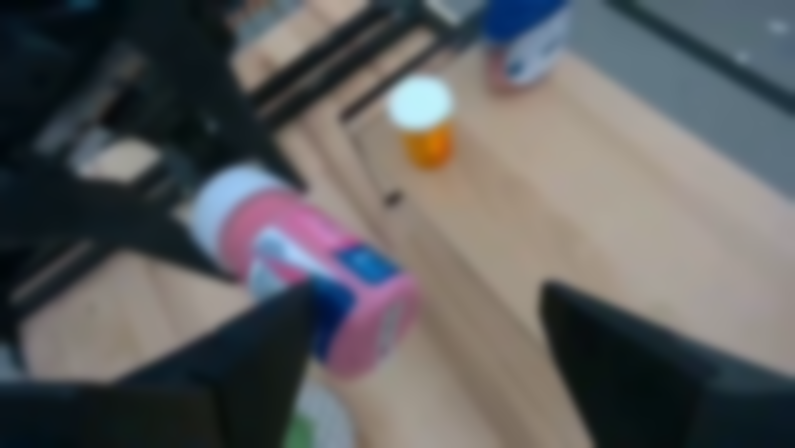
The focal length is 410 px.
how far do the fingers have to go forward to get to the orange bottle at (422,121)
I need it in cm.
About 19.6 cm.

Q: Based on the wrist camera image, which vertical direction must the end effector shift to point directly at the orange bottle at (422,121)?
Up.

